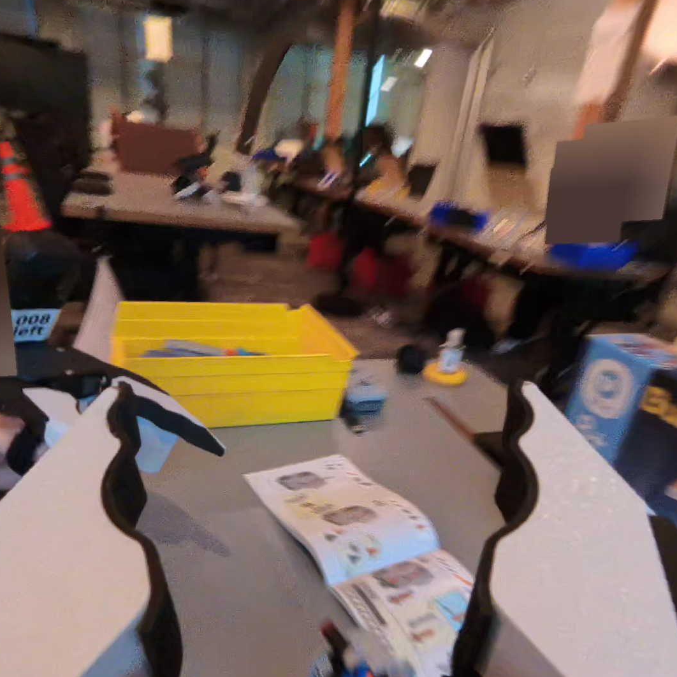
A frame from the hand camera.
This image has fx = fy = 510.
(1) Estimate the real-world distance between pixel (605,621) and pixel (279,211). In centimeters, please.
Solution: Around 214.3 centimeters.
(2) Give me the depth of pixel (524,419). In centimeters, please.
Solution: Around 11.1 centimeters.
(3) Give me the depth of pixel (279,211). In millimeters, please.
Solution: Around 2129 millimeters.
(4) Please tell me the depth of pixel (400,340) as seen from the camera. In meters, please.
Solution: Around 3.301 meters.
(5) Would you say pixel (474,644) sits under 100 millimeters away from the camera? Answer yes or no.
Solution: Yes.
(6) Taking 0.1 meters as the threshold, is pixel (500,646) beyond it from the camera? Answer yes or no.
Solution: No.
